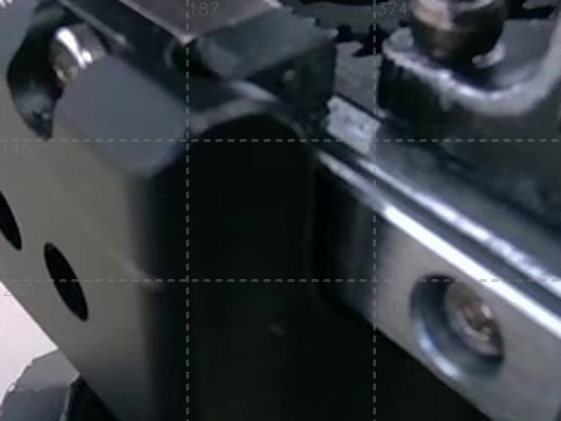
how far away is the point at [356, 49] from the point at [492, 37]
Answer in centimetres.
1.4 cm
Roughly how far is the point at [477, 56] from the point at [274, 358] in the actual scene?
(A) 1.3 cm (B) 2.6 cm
(B)
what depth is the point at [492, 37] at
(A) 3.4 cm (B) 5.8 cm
(B)
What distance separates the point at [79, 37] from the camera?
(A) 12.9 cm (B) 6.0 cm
(B)
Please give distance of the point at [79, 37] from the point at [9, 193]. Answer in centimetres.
1.6 cm
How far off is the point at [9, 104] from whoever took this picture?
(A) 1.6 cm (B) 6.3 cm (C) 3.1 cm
(B)
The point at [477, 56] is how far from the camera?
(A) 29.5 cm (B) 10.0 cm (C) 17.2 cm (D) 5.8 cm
(D)
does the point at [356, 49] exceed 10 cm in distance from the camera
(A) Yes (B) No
(B)
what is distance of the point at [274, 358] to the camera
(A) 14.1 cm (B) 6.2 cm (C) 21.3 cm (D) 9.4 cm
(B)
